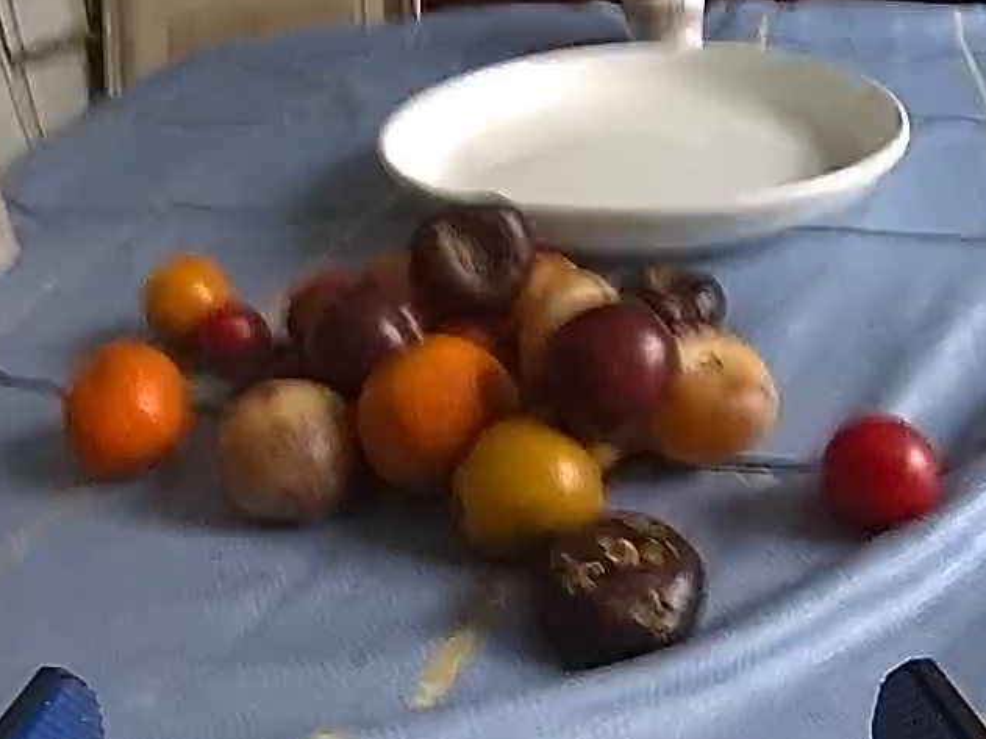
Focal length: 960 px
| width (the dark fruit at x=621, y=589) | 4.1 cm |
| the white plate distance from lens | 50.2 cm |
